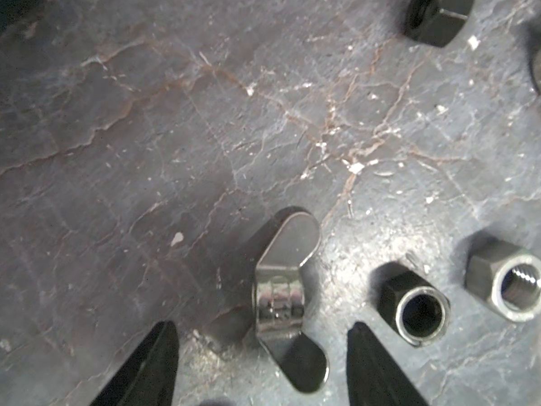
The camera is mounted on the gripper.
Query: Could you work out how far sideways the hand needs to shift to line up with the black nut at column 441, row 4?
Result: Right 0.058 m.
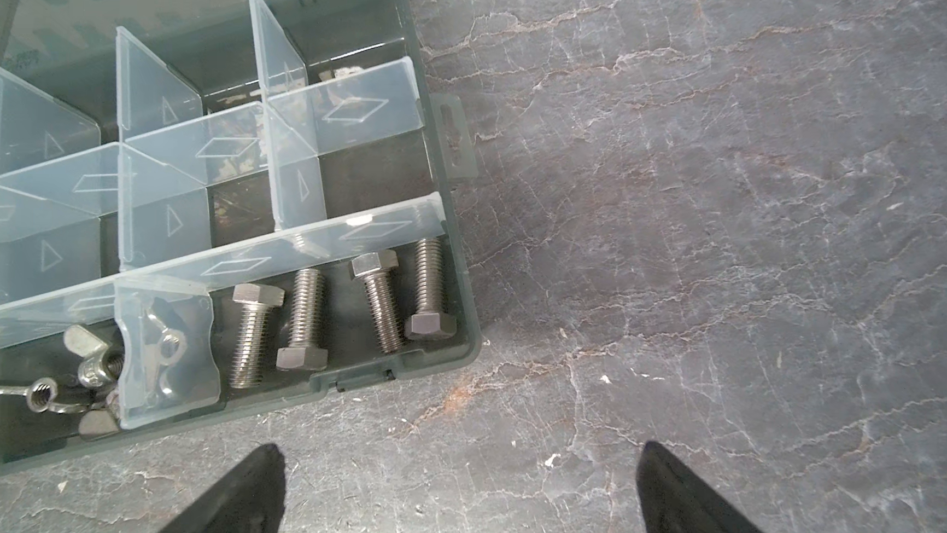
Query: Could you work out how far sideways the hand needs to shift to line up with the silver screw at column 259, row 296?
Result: Left 0.102 m.
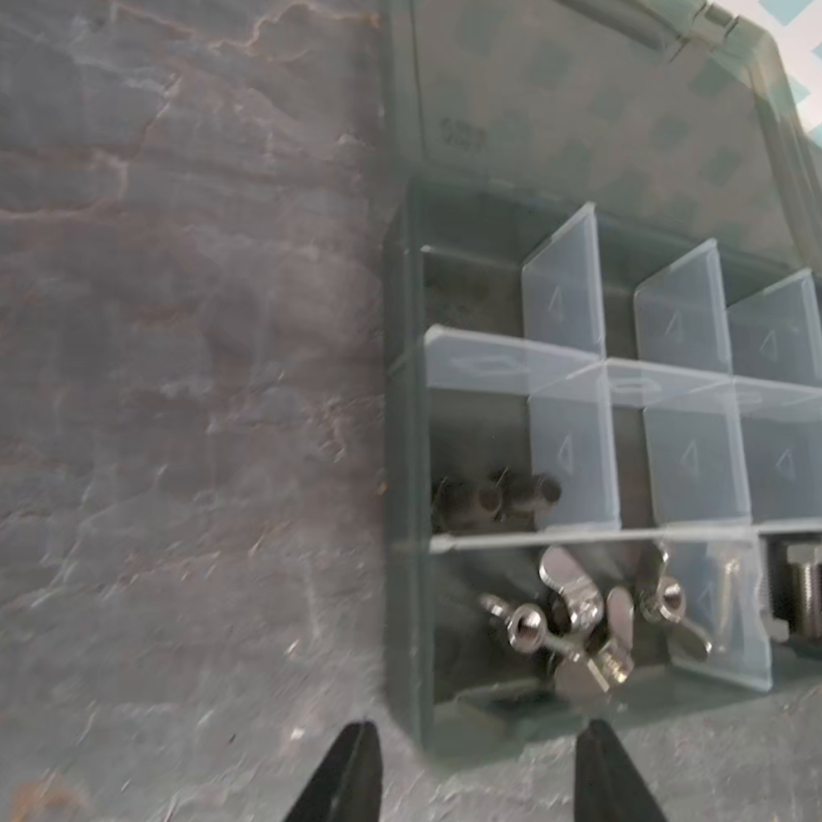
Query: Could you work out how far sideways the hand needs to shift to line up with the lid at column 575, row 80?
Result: Right 0.064 m.
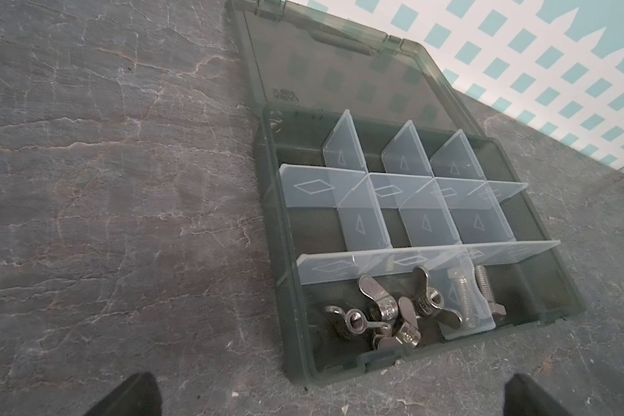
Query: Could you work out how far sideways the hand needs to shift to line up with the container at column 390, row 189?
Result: Right 0.059 m.
